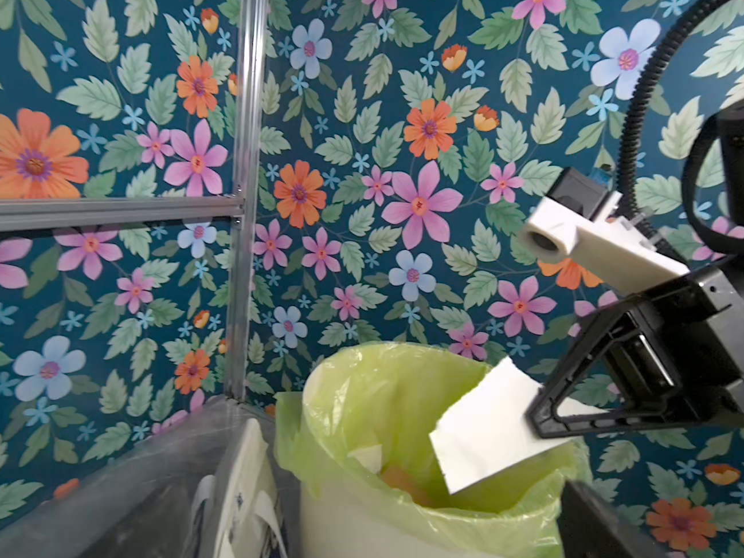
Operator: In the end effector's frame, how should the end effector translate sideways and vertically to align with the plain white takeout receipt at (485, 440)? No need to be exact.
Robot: Right by 6 centimetres; down by 9 centimetres.
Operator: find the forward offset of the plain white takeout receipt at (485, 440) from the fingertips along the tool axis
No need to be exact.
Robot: 10 centimetres.
